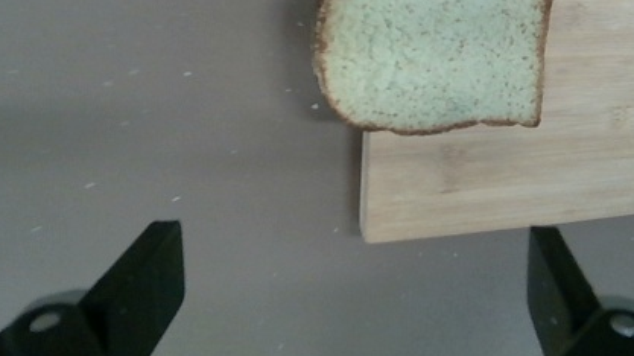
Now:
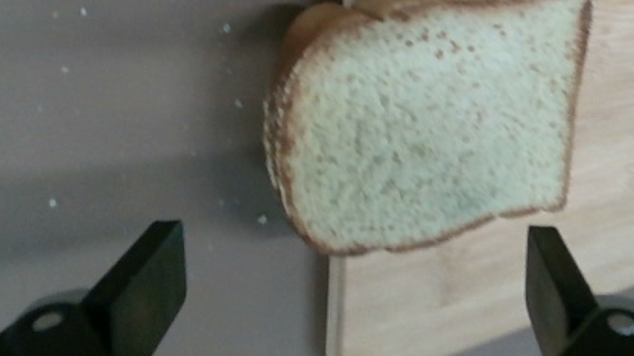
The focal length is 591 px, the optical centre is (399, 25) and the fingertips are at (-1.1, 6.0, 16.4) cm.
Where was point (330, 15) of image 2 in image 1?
out of view
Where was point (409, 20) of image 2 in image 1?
out of view
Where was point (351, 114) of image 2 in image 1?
[365, 30]
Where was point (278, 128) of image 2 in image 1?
[317, 34]
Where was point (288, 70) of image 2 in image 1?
out of view
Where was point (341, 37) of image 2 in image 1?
out of view
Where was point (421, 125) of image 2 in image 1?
[416, 44]
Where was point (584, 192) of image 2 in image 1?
[567, 123]
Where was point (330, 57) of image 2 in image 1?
out of view
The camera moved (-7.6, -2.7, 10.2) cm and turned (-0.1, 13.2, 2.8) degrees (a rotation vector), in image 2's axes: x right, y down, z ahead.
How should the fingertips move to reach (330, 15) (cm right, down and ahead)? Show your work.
Same point in image 1: out of view, so can't triangulate
Estimated depth ≈ 20.7 cm
Right of the camera = (x − centre x) × depth ÷ focal length = (330 − 399) × 20.7 ÷ 591 = -2.4 cm
Down from the camera = (y − centre y) × depth ÷ focal length = (15 − 25) × 20.7 ÷ 591 = -0.4 cm
From the fingertips = (right, down, depth) − fingertips = (-2.4, -0.4, 20.7) − (-1.1, 6.0, 16.4) = (-1.3, -6.4, 4.3) cm
Is that point where the fingertips would close? no
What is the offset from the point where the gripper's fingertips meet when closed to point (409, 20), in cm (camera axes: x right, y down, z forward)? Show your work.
Same point in image 1: out of view, so can't triangulate
Estimated depth ≈ 21.6 cm
Right of the camera = (x − centre x) × depth ÷ focal length = (409 − 399) × 21.6 ÷ 591 = 0.4 cm
Down from the camera = (y − centre y) × depth ÷ focal length = (20 − 25) × 21.6 ÷ 591 = -0.2 cm
From the fingertips = (right, down, depth) − fingertips = (0.4, -0.2, 21.6) − (-1.1, 6.0, 16.4) = (1.5, -6.2, 5.2) cm
Is that point where the fingertips would close? no
